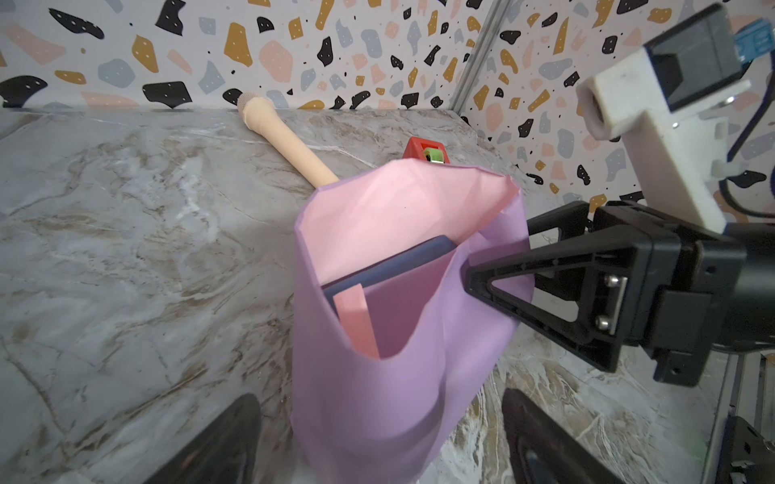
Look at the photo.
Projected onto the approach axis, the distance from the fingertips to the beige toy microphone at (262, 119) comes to 374 mm.
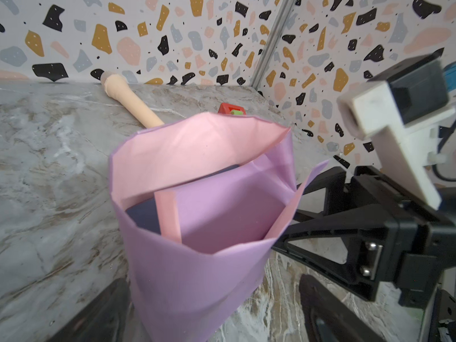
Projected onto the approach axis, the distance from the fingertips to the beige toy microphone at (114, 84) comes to 381 mm.
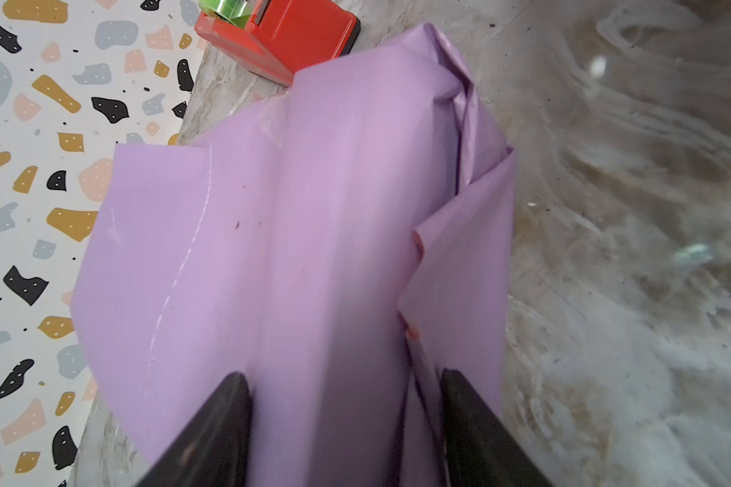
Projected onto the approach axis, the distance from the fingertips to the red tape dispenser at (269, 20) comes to 176 mm.
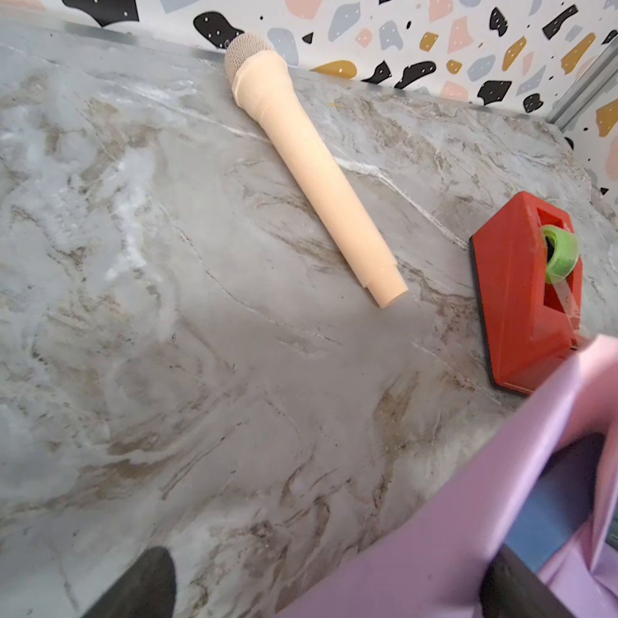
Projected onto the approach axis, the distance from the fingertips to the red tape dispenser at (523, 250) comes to 262 mm.
